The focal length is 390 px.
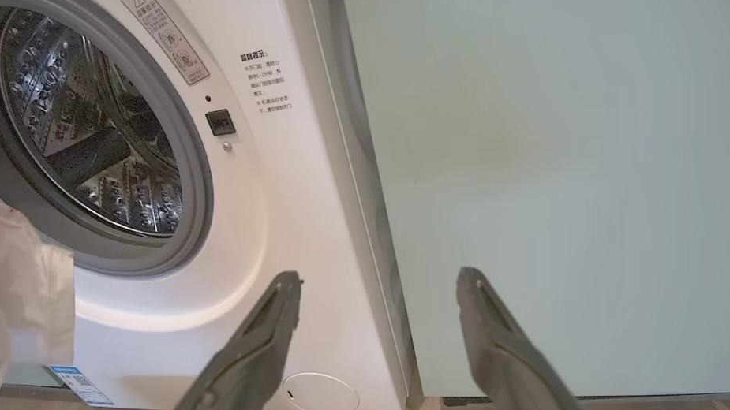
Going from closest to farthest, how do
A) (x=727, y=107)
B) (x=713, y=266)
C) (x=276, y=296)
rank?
1. (x=276, y=296)
2. (x=727, y=107)
3. (x=713, y=266)

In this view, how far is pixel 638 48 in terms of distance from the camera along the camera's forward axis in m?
0.267

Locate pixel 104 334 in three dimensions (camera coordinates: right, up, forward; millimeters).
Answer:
(-371, -186, 547)

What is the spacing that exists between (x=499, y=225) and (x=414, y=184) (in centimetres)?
8.9

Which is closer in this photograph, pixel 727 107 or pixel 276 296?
pixel 276 296

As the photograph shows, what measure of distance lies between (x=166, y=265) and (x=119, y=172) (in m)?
0.284

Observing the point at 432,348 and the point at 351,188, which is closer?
the point at 351,188

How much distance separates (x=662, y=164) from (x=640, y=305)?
0.162 m

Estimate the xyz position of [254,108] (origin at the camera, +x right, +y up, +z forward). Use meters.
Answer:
(-0.091, 0.079, 0.323)

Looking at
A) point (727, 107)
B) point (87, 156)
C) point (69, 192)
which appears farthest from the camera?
point (87, 156)

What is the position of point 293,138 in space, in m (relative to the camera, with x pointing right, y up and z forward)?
(-0.060, 0.056, 0.332)

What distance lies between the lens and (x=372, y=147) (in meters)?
0.351

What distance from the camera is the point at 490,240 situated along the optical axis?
0.365m

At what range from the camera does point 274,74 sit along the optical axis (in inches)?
12.05

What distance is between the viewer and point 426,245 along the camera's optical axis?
1.241ft

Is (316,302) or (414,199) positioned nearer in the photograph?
(414,199)

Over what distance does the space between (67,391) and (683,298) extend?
104.4 centimetres

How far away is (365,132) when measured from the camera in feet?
1.115

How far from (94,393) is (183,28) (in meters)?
0.673

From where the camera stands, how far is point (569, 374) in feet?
1.482

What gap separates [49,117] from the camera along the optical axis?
61.3 centimetres

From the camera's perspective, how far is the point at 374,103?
313mm

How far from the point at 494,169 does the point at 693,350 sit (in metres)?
0.328
